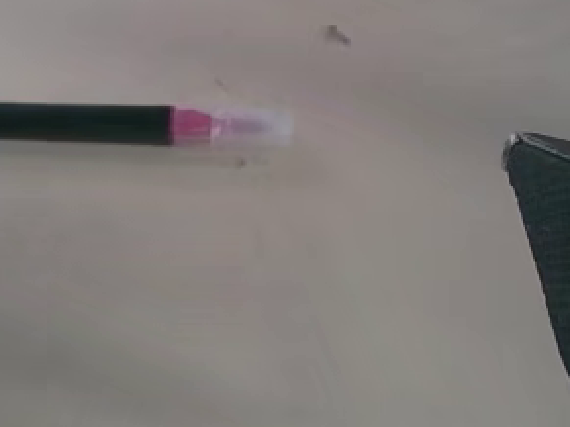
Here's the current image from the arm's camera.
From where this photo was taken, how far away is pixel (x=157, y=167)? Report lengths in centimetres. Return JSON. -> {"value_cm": 20.3}
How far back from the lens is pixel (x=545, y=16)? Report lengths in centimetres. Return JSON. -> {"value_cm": 23.3}
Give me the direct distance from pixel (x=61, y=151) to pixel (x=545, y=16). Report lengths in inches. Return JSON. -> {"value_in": 5.7}
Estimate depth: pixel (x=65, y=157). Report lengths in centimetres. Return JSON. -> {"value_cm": 20.2}
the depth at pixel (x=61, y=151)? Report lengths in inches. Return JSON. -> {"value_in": 8.0}
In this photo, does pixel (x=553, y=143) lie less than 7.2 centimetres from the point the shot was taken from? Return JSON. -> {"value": false}
